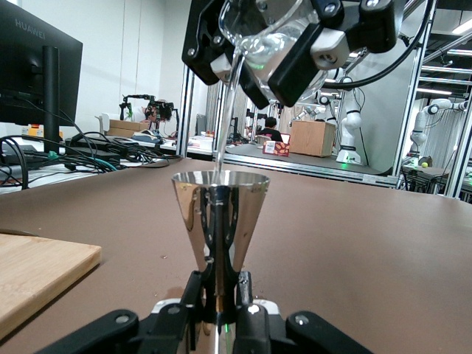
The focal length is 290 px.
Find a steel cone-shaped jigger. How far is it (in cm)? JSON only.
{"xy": [220, 212], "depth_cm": 11.2}
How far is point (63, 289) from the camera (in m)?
0.250
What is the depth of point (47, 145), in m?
0.842
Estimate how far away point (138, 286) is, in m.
0.280
